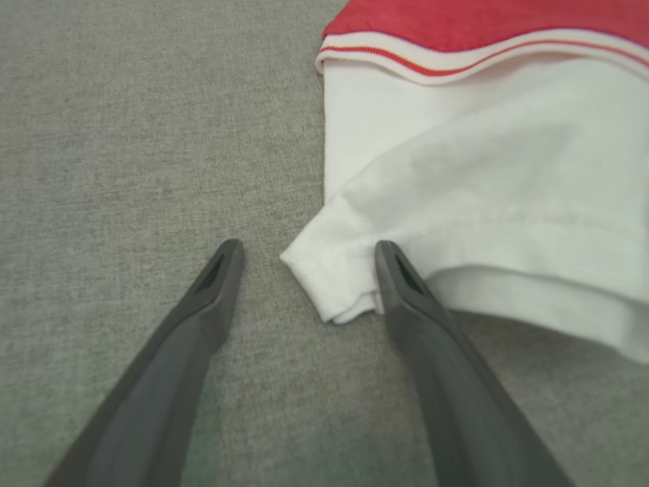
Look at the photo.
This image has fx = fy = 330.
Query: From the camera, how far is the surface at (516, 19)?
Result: ~12.3 cm
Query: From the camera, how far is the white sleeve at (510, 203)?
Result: ~7.9 cm
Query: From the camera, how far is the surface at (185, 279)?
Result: ~9.1 cm
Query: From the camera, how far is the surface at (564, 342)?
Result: ~9.7 cm
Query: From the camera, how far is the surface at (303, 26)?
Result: ~15.9 cm
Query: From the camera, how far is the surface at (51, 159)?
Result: ~10.4 cm
